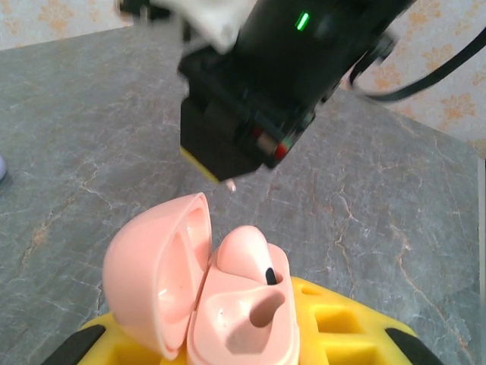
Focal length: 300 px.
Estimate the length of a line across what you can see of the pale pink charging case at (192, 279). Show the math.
Actual span ≈ 4.2 cm
Opposite edges: (102, 279), (290, 279)
Apparent span = 290 - 102 = 188 px
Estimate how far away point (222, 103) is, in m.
0.14
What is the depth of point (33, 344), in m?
0.20
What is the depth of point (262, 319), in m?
0.07
